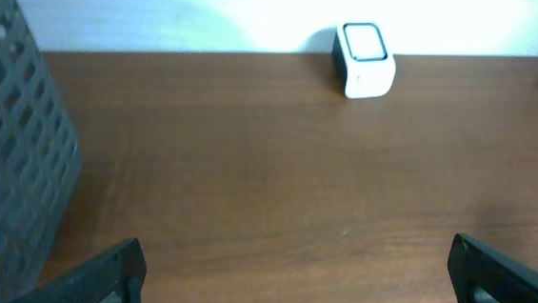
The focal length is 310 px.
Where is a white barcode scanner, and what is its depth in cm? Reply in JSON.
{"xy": [365, 63], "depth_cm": 53.0}
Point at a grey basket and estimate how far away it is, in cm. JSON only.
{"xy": [36, 158], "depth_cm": 29.3}
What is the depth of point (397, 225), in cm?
41.0
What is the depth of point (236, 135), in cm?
47.7
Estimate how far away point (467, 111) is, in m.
0.58
